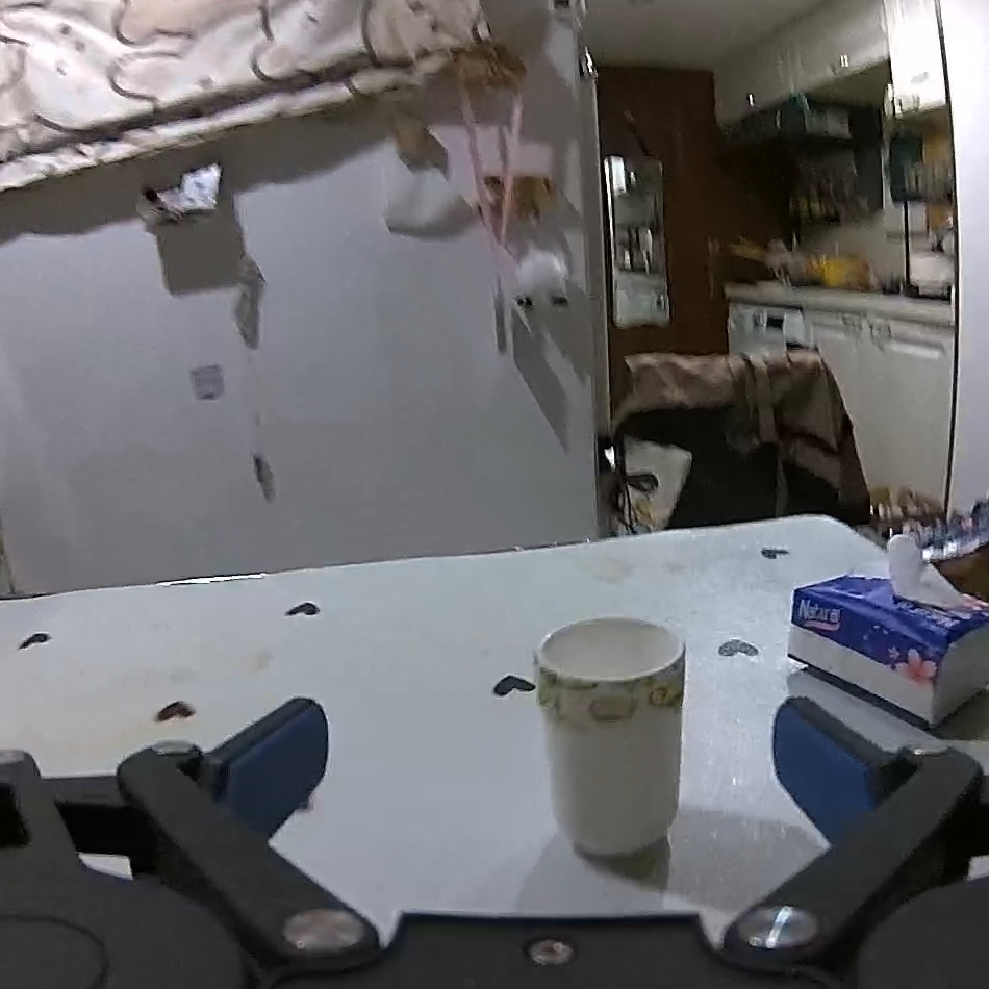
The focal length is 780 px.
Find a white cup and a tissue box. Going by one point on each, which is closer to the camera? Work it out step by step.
White cup: pixel (606, 678), depth ≈ 30.9 cm
Tissue box: pixel (918, 659), depth ≈ 40.8 cm
Depths: 30.9 < 40.8
Answer: white cup
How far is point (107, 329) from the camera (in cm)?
116.0
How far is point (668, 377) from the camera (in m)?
1.318
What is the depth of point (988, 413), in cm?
173.9
